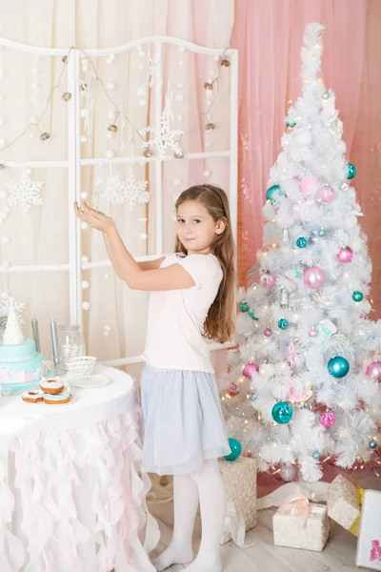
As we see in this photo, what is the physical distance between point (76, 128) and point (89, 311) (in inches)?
30.2

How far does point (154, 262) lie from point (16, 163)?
2.41 ft

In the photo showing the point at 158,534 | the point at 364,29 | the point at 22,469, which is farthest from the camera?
the point at 364,29

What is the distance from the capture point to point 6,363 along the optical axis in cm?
251

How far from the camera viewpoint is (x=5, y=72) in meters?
3.00

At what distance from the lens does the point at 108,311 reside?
335 centimetres

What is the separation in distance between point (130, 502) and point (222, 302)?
76 cm

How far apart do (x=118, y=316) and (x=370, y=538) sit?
1.38m

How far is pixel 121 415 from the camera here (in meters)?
2.51

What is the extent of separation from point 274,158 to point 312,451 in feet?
4.70

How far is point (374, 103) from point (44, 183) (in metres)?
1.83

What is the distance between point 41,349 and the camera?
3193 mm

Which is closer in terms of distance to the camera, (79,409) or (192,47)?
(79,409)

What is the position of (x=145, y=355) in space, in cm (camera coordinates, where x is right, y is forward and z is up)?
(-16, 267, -24)

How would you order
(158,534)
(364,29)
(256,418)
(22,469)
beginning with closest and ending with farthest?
1. (22,469)
2. (158,534)
3. (256,418)
4. (364,29)

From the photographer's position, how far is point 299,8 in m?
3.74

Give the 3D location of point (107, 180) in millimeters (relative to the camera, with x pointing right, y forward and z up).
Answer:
(-345, 3215, 436)

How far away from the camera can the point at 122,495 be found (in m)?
2.51

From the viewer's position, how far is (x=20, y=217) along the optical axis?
3.11 m

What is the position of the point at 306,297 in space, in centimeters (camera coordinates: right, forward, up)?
(46, 309, -5)

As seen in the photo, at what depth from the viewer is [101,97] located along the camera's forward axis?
10.5ft

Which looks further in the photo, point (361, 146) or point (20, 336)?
point (361, 146)

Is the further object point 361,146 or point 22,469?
point 361,146
